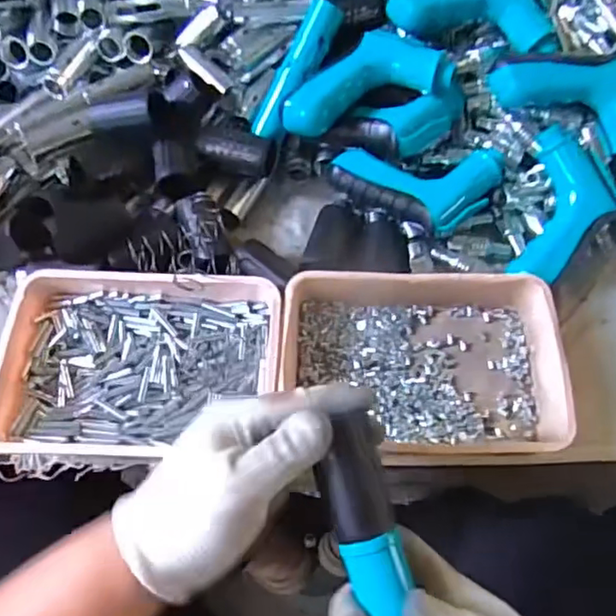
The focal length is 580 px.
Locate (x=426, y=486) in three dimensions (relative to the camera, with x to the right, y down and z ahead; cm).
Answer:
(9.4, 14.1, 45.4)

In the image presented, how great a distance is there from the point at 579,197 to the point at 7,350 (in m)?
0.451

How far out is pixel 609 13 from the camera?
1.637 ft

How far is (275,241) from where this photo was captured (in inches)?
20.30

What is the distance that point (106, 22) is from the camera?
0.519 m

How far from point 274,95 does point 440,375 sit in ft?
0.902

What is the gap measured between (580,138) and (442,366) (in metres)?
0.232

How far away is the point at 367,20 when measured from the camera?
50.1 cm

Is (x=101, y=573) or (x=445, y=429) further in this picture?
(x=445, y=429)

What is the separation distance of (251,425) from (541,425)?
23.7cm

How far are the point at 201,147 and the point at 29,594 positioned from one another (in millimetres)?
352

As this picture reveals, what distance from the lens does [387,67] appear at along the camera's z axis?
18.56 inches

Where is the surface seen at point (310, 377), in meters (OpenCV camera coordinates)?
(0.002, 0.053, 0.439)

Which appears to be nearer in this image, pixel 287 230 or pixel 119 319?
pixel 119 319

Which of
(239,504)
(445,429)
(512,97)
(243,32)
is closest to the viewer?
(239,504)

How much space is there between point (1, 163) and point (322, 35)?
0.290 m

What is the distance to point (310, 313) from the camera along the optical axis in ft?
1.528

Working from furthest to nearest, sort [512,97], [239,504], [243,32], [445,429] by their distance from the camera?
[243,32], [512,97], [445,429], [239,504]

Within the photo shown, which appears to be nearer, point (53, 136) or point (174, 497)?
point (174, 497)

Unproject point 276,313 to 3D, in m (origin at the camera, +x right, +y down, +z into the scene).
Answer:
(-0.023, 0.004, 0.429)

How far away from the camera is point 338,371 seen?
1.467 feet

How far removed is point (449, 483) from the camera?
1.508 ft

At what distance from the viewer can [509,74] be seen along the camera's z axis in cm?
46.0
